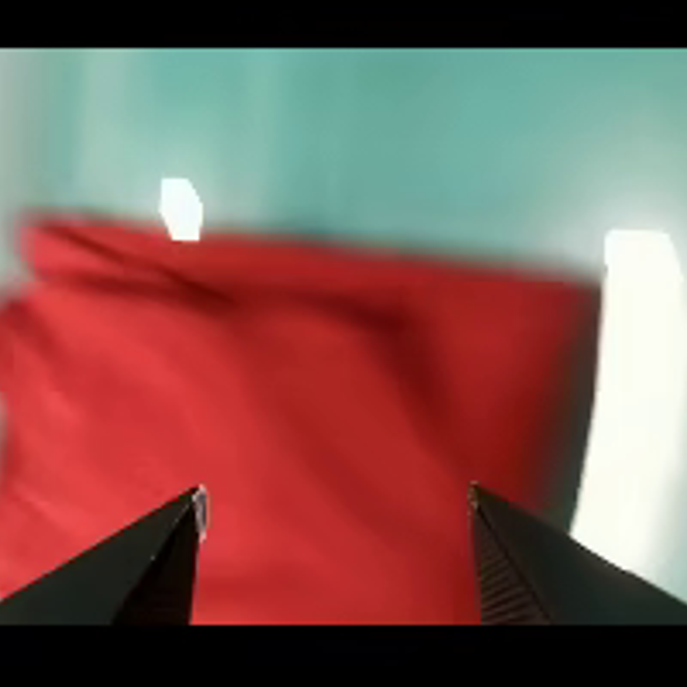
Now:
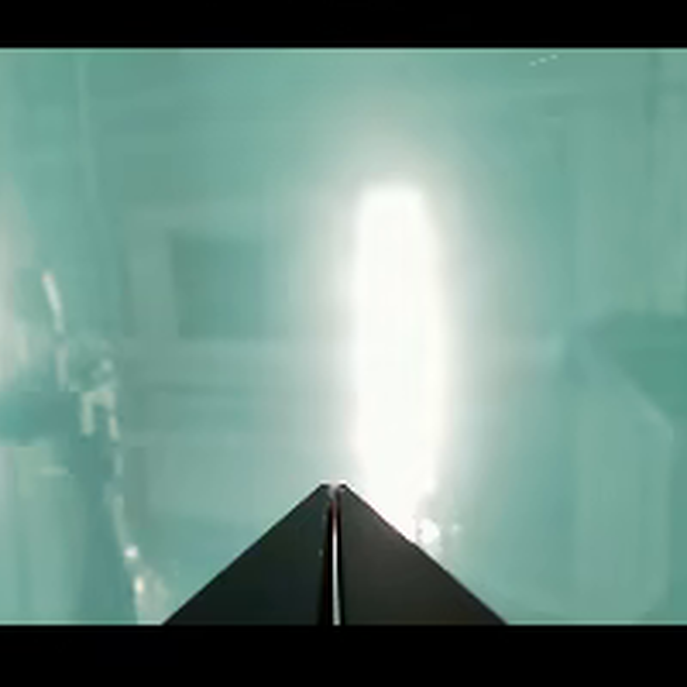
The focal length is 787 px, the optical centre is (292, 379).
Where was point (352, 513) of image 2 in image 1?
on the gripper
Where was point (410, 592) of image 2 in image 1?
on the gripper
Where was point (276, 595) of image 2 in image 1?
on the gripper
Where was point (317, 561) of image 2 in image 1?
on the gripper
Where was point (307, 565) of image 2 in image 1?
on the gripper
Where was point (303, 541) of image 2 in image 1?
on the gripper
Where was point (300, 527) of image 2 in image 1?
on the gripper
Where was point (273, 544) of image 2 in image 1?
on the gripper
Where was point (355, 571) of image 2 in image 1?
on the gripper
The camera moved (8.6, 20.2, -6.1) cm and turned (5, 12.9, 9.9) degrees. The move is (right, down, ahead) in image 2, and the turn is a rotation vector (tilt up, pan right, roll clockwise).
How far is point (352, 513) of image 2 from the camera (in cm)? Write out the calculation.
Match in image 1: it moves with the camera, so can't triangulate
Depth by eye ≈ 14.2 cm
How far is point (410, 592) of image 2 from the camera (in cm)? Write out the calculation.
Match in image 1: it moves with the camera, so can't triangulate
Depth by eye ≈ 11.2 cm
